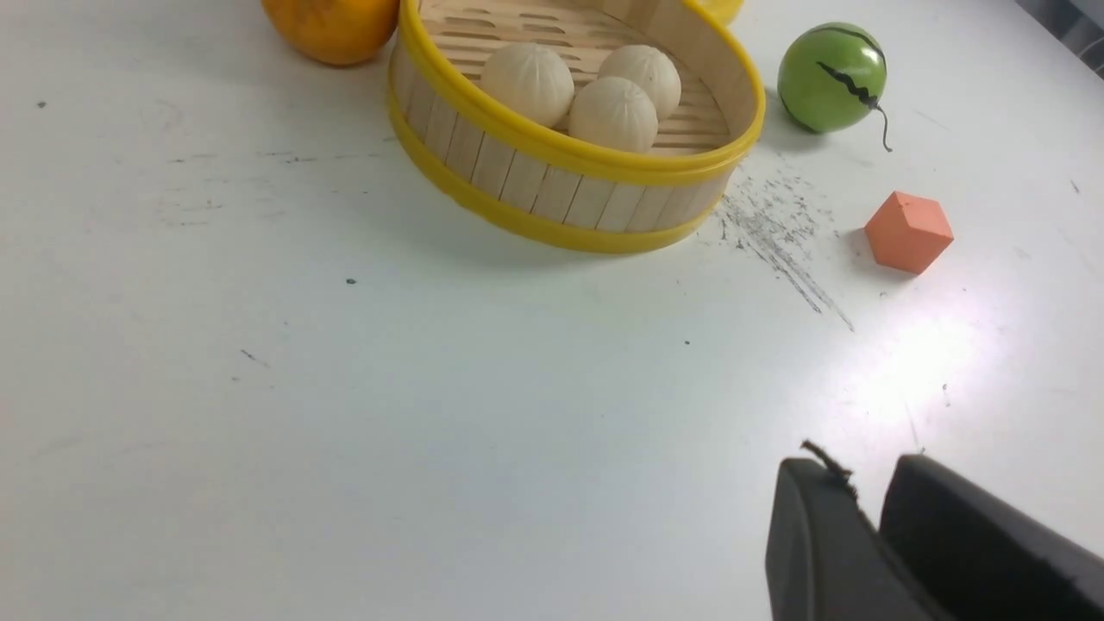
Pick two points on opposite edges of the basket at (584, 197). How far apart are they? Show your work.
Physical size: about 21.4 cm
Edges: (393, 126), (761, 126)
Size in the image = 761 - 393 = 368 px
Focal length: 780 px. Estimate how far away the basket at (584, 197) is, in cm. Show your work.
Distance from the camera = focal length * physical size / size in the image = 780 * 21.4 / 368 = 45.4 cm
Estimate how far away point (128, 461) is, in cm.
29.8
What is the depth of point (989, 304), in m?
0.534
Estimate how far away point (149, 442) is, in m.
0.304
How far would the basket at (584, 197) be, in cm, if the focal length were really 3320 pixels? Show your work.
Distance from the camera = focal length * physical size / size in the image = 3320 * 21.4 / 368 = 193.1 cm
